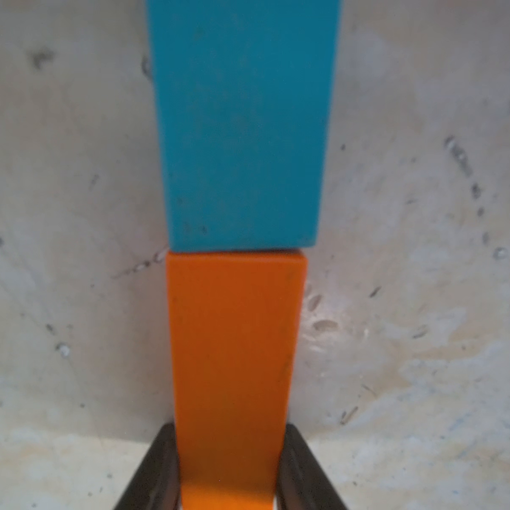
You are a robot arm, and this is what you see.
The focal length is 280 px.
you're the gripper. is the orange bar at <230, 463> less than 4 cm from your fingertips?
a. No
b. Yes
b.
